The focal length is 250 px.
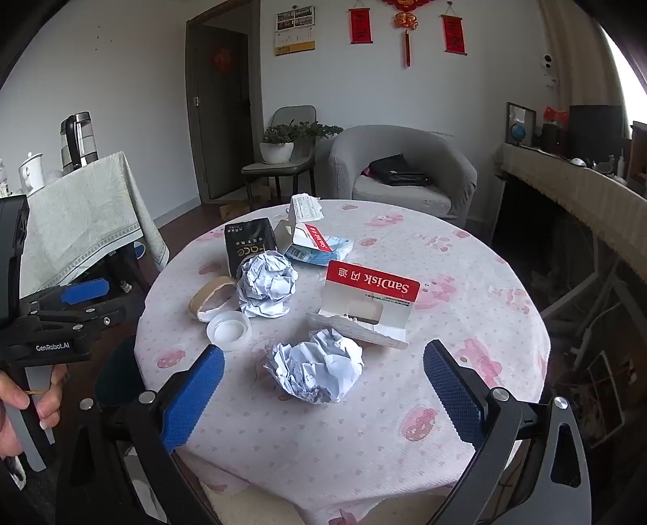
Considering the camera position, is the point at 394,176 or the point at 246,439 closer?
the point at 246,439

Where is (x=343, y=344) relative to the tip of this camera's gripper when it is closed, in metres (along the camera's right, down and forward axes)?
(0.012, 0.009, 0.024)

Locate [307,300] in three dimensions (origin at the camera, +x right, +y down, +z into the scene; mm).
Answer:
(-15, 28, 248)

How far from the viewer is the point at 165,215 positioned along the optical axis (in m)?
1.945

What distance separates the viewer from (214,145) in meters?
2.205

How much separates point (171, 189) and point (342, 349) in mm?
2437

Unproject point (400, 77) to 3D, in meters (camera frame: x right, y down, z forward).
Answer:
(0.502, -1.266, 1.184)

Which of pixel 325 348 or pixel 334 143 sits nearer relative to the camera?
pixel 325 348

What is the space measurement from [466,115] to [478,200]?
60.1cm

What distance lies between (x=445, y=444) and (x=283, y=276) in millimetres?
184

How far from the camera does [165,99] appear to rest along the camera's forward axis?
148.6 cm

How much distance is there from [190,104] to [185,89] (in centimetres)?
17.8

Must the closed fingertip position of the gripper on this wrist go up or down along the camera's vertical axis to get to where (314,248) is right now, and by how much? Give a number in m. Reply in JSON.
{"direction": "up", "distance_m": 0.063}

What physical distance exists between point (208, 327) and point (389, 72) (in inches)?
69.21

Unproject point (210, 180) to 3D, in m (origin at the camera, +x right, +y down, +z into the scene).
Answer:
(-1.180, -0.967, 2.304)

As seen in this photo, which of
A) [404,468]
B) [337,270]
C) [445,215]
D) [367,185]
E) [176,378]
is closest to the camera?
[176,378]

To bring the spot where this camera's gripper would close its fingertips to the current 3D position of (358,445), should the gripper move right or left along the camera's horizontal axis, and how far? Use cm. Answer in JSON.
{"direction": "right", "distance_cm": 2.2}

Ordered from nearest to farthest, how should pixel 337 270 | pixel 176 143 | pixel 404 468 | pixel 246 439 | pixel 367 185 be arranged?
pixel 404 468
pixel 246 439
pixel 337 270
pixel 367 185
pixel 176 143

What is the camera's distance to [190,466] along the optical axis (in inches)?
4.33

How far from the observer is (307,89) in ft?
4.654

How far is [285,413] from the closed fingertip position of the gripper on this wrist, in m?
0.068

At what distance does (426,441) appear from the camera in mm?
123

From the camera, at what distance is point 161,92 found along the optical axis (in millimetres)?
1416

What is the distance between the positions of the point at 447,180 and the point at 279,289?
1.184 m

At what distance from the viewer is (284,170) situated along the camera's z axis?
1.359 m

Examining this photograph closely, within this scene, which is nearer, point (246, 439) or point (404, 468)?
point (404, 468)

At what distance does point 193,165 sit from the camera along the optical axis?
6.868ft
